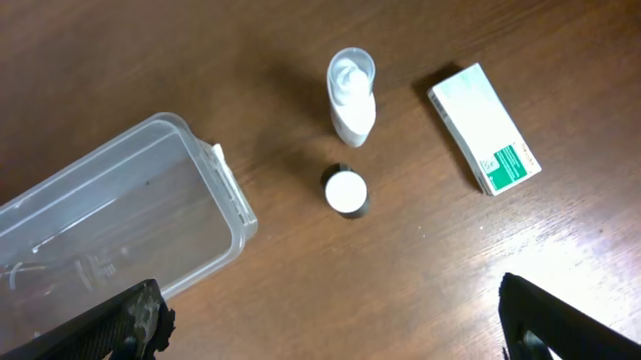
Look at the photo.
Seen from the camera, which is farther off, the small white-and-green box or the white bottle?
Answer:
the small white-and-green box
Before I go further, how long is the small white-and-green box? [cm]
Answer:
approx. 12.1 centimetres
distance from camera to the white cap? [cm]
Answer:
approx. 23.5 centimetres
